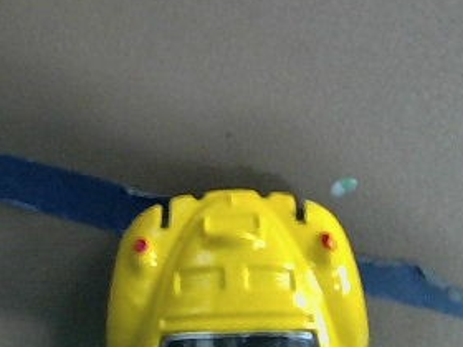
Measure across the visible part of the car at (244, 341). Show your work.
Real span ≈ 4.4 cm
Edges: (108, 341), (367, 341)
Span in pixels = 367 − 108 = 259 px
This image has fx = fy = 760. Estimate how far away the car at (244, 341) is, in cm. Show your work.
Depth = focal length × real span ÷ span in pixels = 760 × 4.4 ÷ 259 = 12.9 cm
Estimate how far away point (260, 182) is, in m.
0.153
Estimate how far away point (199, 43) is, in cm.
14.8
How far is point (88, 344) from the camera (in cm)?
16.2
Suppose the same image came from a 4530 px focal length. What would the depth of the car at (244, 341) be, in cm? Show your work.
Depth = focal length × real span ÷ span in pixels = 4530 × 4.4 ÷ 259 = 77.0 cm
